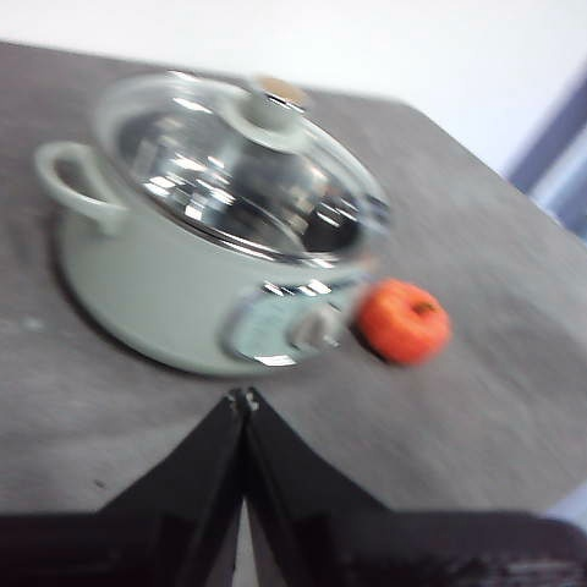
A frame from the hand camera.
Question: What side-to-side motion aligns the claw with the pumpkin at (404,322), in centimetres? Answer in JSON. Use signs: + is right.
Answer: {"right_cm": 14.7}

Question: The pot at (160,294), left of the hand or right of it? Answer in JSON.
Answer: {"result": "left"}

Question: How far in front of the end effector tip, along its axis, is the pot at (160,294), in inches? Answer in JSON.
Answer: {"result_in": 8.8}

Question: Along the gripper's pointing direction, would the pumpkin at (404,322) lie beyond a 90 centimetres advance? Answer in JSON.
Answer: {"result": false}

